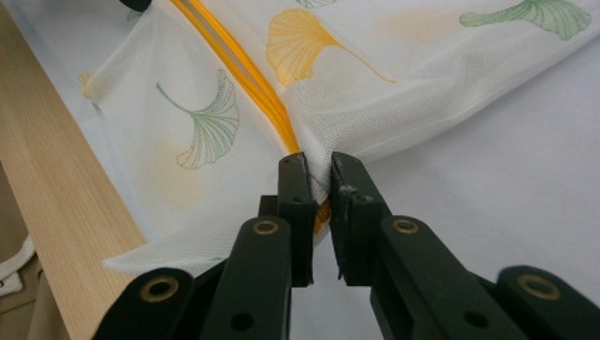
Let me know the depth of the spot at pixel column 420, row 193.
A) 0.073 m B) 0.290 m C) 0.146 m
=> C)
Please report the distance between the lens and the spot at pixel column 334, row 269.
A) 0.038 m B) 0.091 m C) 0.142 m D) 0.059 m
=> C)
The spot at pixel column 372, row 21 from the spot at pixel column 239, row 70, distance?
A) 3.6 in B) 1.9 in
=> A)
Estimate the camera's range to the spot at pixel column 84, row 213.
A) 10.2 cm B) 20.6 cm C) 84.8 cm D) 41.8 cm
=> B)
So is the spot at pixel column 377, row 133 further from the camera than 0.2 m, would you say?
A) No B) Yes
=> A)
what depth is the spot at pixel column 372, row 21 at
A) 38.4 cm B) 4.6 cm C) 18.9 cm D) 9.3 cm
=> C)
